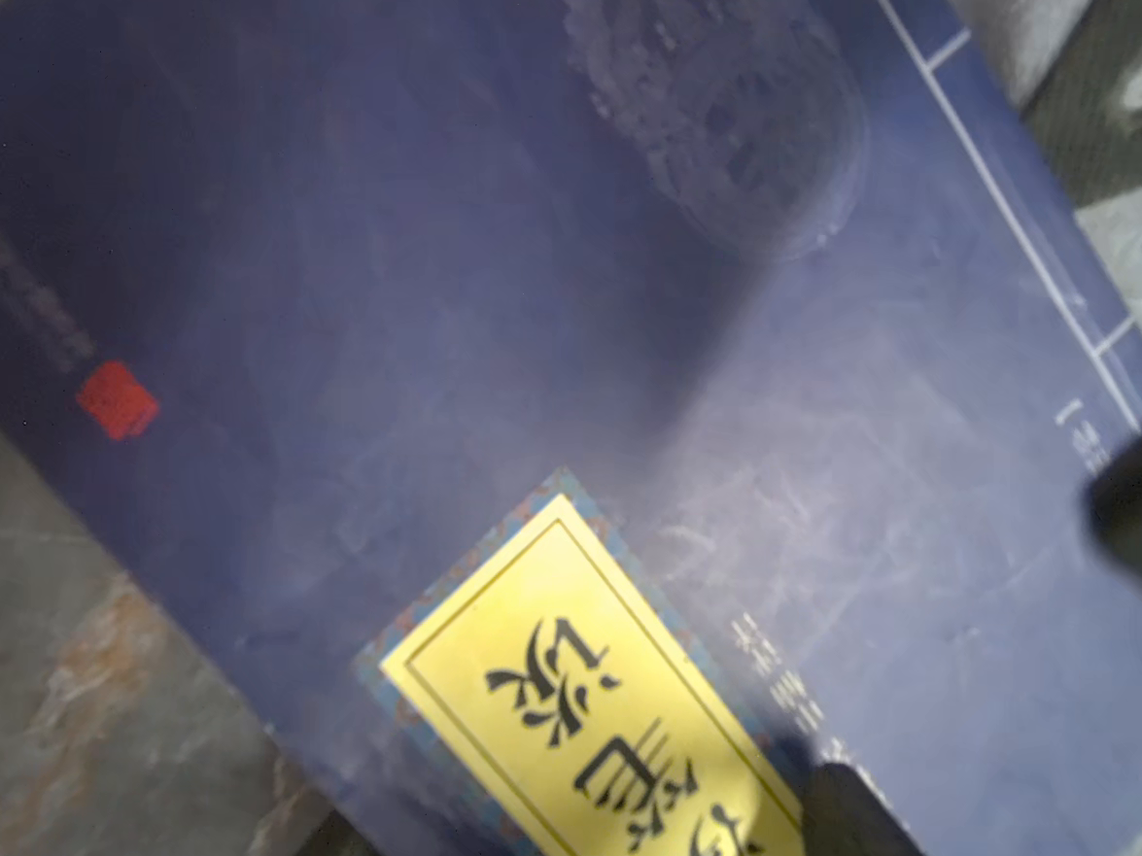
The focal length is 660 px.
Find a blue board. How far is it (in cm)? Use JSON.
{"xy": [437, 184], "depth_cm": 8.3}
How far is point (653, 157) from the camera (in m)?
0.088
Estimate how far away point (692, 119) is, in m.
0.089
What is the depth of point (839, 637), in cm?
9.6
